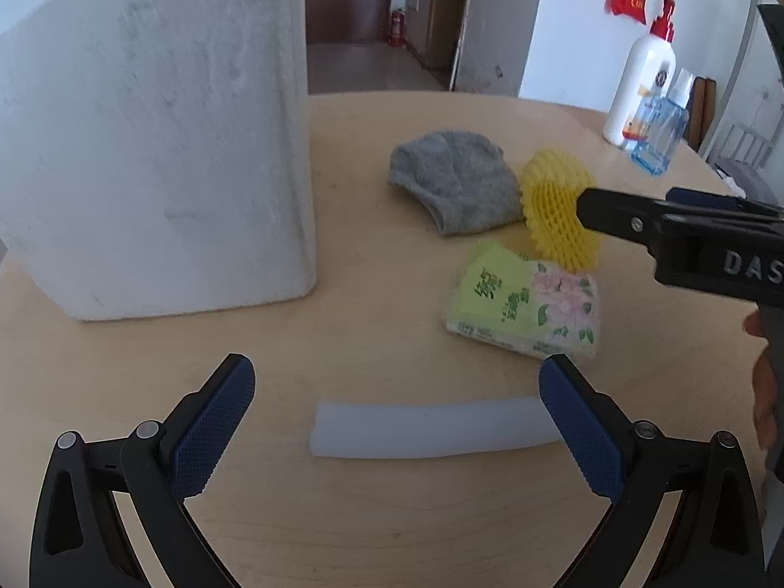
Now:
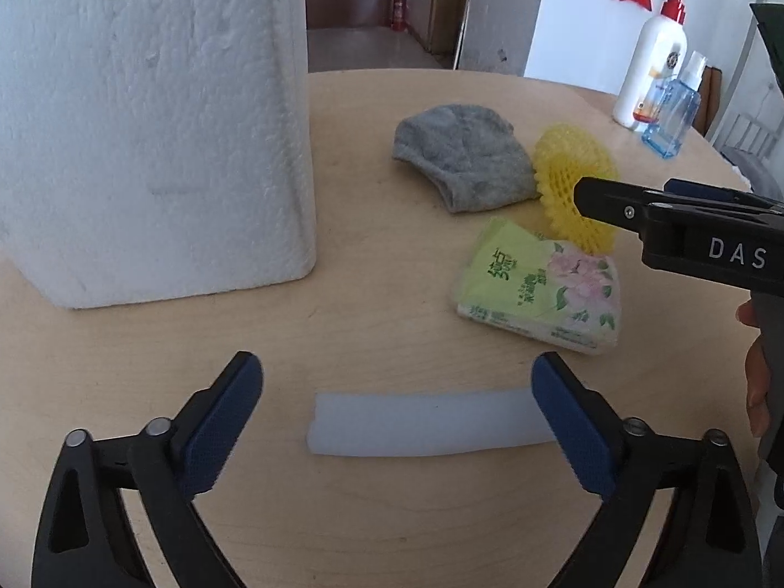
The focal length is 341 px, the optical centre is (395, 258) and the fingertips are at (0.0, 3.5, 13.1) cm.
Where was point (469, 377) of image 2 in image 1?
[457, 388]
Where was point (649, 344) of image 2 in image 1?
[629, 356]
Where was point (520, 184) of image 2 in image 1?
[507, 207]
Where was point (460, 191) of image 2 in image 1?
[451, 215]
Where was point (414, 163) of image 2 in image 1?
[408, 188]
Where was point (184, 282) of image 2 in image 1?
[194, 299]
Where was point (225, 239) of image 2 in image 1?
[234, 260]
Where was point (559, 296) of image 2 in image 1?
[540, 312]
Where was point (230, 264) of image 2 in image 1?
[238, 283]
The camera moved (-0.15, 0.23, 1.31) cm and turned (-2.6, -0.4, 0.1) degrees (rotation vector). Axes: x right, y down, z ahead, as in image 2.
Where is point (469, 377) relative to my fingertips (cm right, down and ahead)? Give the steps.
In image 1: (457, 388)
Lens distortion: small
Without the rotation = (457, 388) rotated by (2.6, 0.4, -0.1) degrees = (459, 371)
Parallax in x = 459 - 469 = -10 px
Pixels from centre = 459 - 395 = 64 px
Depth = (focal length × move right - pixels from centre × move ahead) / parallax = (341 × (-0.15) - 64 × 1.31) / (-10) = (-51.15 - 83.84) / (-10) = -134.99 / (-10) = 13.5 cm
Right of the camera ≈ 3.1 cm
Down from the camera ≈ 5.0 cm
Offset = (right, down, depth) - fingertips = (3.1, 5.0, 13.5) - (0.0, 3.5, 13.1) = (3.1, 1.5, 0.4) cm
Would the fingertips close on that exact spot? maybe
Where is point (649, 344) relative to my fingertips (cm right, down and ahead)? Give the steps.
In image 1: (629, 356)
Lens distortion: too large to triangulate
Estimated depth ≈ 13.7 cm
Right of the camera ≈ 13.2 cm
Down from the camera ≈ 4.5 cm
Offset = (right, down, depth) - fingertips = (13.2, 4.5, 13.7) - (0.0, 3.5, 13.1) = (13.2, 1.0, 0.6) cm
Would the fingertips close on that exact spot? no
